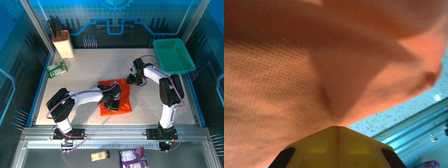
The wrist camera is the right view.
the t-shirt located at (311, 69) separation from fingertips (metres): 0.05
